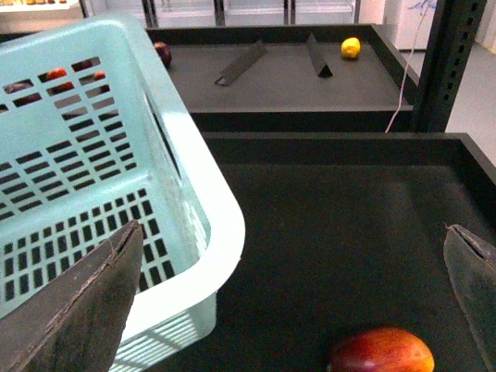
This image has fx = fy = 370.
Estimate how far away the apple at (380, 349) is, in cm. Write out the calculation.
Real size ≈ 11.1 cm
Edges: (331, 349), (429, 349)
Size in pixels = 429 − 331 = 98 px
Distance = focal length × real size ÷ size in pixels = 370 × 11.1 ÷ 98 = 41.9 cm
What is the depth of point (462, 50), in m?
0.697
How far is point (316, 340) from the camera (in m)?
0.472
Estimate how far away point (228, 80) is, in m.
1.169
